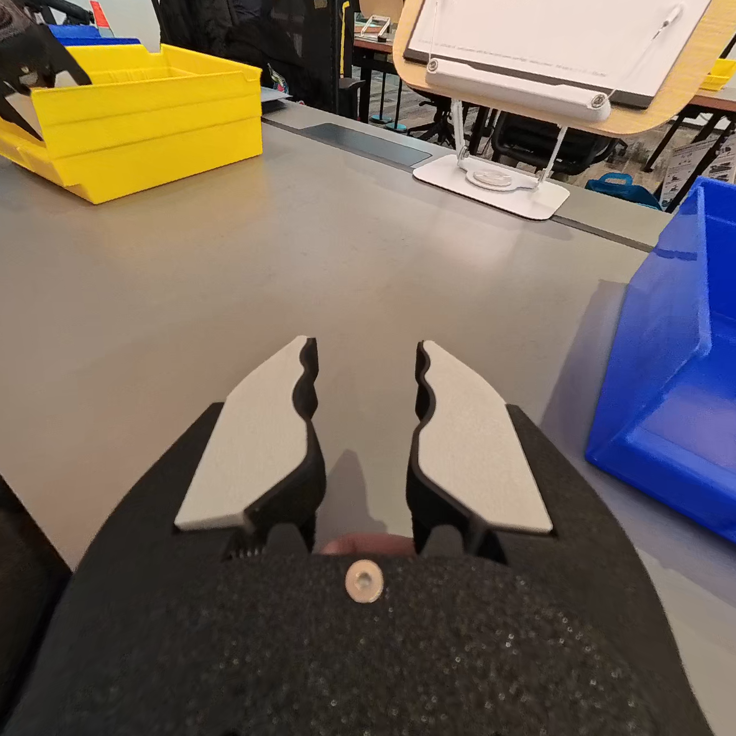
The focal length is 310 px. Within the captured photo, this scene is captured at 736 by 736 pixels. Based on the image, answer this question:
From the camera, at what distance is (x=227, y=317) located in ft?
0.851

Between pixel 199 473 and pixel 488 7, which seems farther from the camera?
pixel 488 7

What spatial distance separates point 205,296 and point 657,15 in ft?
1.663

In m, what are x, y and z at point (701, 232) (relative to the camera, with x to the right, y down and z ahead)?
(0.218, -0.089, 0.202)

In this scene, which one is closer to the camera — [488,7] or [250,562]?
[250,562]

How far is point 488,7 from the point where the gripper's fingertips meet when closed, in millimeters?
469

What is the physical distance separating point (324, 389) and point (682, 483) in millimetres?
202

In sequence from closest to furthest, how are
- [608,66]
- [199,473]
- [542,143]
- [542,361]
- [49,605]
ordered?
[199,473] < [49,605] < [542,361] < [608,66] < [542,143]

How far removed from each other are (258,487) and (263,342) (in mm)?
193

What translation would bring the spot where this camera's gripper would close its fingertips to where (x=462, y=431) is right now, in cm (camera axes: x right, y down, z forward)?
(2.6, 2.8, -6.0)

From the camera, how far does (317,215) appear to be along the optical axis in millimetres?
391

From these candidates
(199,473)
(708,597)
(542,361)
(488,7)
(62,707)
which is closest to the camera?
(62,707)

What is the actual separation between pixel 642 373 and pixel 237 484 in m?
0.214

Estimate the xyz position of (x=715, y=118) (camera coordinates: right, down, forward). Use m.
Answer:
(1.743, -1.254, 1.551)

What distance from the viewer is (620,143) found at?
3373 mm

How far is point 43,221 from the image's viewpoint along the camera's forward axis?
32.7 cm

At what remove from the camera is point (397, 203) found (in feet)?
1.423

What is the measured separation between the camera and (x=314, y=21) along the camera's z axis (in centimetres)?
146.7

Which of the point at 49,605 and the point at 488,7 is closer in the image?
the point at 49,605

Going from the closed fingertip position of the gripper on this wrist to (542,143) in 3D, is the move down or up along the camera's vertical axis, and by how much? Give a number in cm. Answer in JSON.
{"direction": "up", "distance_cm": 105.6}

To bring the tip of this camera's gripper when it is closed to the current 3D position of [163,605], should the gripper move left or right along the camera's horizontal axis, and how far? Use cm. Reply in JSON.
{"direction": "left", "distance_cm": 3.0}

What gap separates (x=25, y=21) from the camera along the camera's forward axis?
0.834 ft

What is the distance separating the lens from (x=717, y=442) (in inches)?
8.60

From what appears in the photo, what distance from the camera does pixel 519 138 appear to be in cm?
150.4

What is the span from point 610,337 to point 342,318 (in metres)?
0.247

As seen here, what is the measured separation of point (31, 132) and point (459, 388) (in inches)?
20.94

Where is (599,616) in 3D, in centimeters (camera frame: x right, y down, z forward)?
(3.7, 3.9, 4.9)
